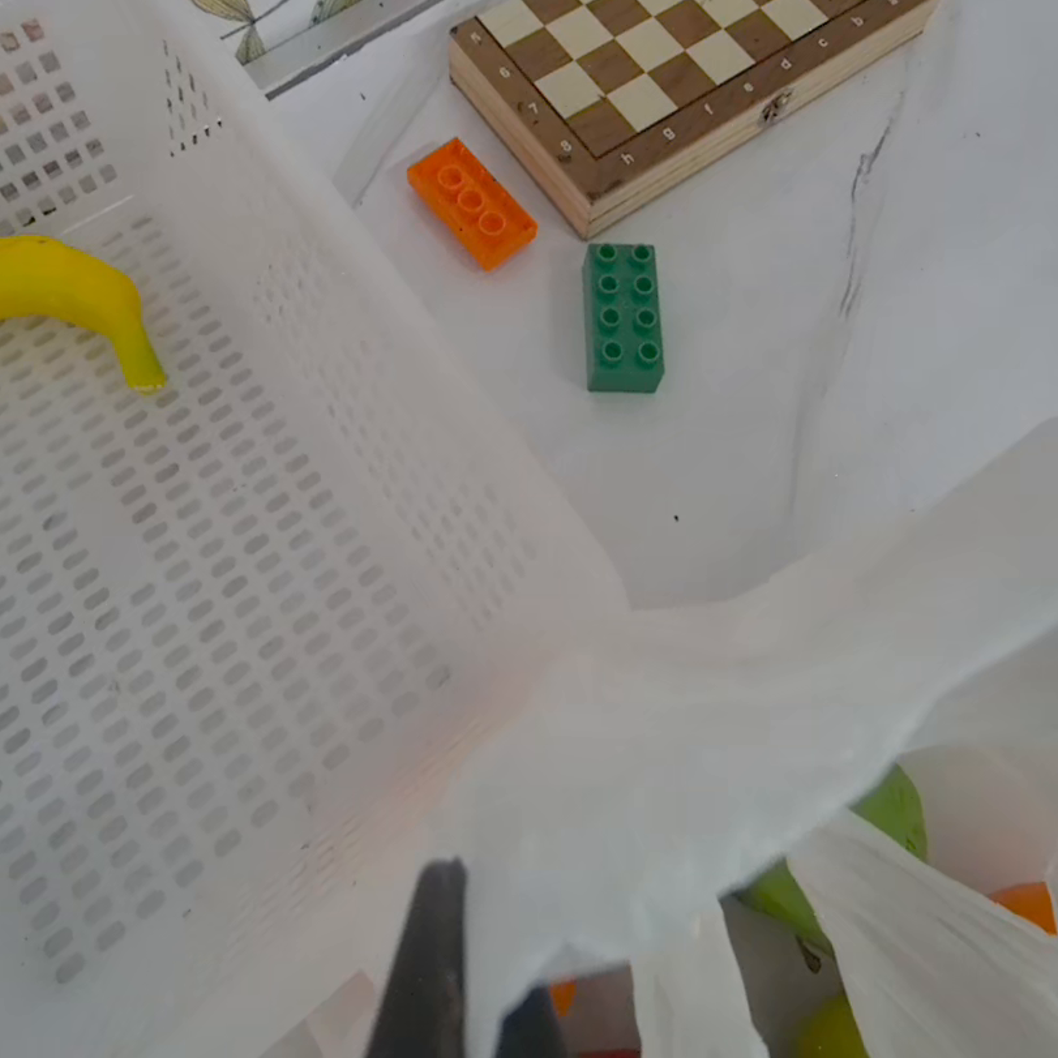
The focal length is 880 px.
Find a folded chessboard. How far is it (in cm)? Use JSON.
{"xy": [697, 13], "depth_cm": 45.4}
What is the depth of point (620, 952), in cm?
10.1
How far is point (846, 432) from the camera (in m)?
0.401
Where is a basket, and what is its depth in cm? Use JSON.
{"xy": [107, 692], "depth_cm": 34.2}
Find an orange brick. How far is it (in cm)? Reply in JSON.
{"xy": [468, 202], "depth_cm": 43.1}
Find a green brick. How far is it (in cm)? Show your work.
Position in the image: (625, 316)
Opposite edges: (622, 242), (626, 392)
Size in pixels = √((626 − 622)² + (392 − 242)²) = 150 px
Real size ≈ 6.8 cm
Depth = focal length × real size ÷ size in pixels = 880 × 6.8 ÷ 150 = 39.9 cm
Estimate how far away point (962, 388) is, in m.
0.412
